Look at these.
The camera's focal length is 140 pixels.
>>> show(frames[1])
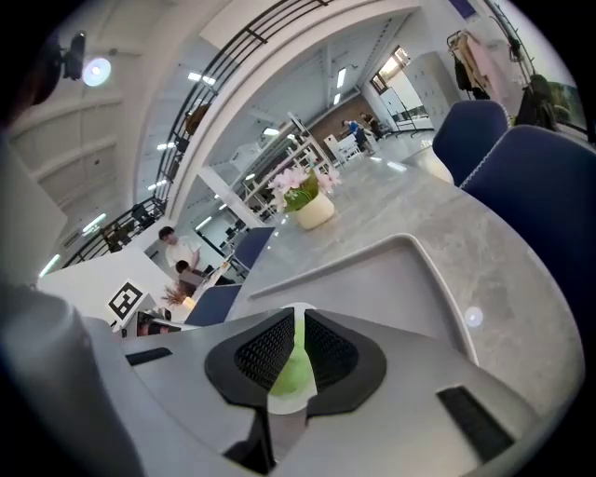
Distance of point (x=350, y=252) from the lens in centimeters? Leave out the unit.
26.4
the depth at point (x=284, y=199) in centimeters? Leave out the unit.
39.0
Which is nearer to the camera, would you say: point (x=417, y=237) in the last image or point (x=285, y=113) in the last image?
point (x=417, y=237) in the last image
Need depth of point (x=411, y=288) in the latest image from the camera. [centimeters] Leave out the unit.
12.8
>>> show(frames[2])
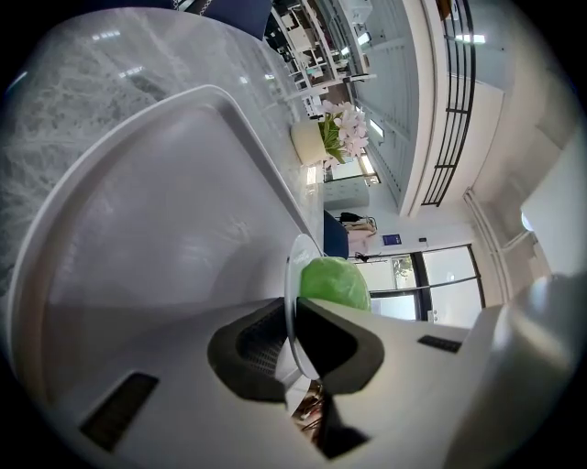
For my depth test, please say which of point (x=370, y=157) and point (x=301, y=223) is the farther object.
point (x=370, y=157)
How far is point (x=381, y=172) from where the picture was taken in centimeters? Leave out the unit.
424.9
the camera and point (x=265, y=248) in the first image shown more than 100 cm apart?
no
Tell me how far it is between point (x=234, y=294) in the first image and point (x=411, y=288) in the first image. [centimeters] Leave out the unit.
65.4
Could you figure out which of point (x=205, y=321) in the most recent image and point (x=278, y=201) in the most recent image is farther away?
point (x=278, y=201) in the most recent image
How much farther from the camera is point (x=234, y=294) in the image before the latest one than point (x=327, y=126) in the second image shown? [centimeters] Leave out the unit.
30.4
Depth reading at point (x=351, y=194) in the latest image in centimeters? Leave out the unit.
383.0
